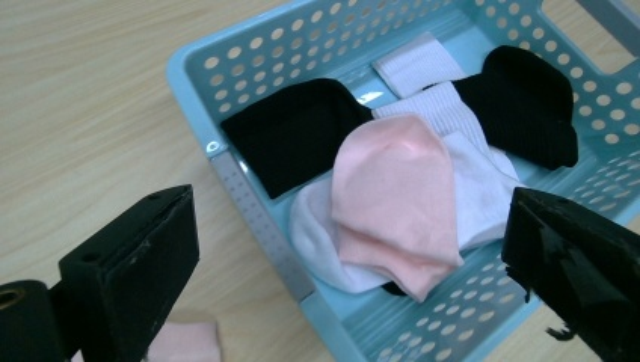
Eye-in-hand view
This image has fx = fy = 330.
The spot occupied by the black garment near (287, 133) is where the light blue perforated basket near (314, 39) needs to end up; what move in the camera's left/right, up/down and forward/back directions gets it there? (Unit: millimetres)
left: 21 / down: 64 / forward: 17
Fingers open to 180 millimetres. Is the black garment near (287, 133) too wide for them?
no
